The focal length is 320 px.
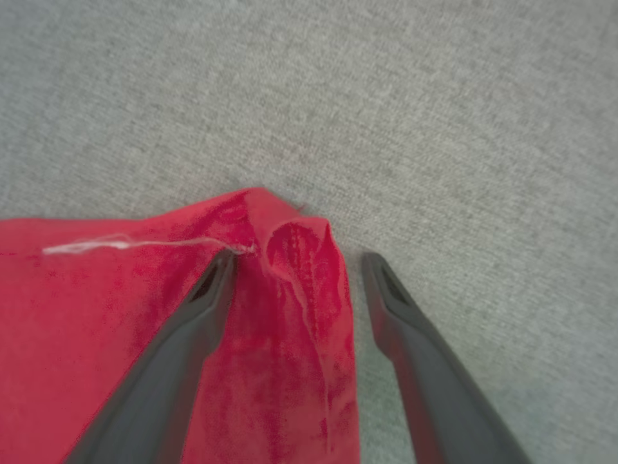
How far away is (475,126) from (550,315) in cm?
6.5

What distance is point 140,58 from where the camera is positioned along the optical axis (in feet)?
0.312

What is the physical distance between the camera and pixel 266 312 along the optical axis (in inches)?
3.92

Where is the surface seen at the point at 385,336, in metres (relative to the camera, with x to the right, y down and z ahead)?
(0.020, 0.027, 0.083)

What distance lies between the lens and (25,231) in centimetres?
9.5

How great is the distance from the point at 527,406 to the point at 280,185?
0.108 meters

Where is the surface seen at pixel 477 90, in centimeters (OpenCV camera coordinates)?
(5.3, -4.4, 10.1)

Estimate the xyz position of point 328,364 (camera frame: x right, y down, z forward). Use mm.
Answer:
(6, 42, 101)

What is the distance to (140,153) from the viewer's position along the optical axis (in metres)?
0.097

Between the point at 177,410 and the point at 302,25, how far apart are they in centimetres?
10.9

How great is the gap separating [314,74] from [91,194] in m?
0.081

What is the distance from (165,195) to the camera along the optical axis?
98 mm

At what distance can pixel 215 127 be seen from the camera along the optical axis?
9.7 cm

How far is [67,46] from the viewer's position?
9.4 cm

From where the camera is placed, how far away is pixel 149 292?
3.87 inches

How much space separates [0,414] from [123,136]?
105 millimetres

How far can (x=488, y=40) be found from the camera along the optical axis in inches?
3.97

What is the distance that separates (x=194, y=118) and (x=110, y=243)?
0.048 metres
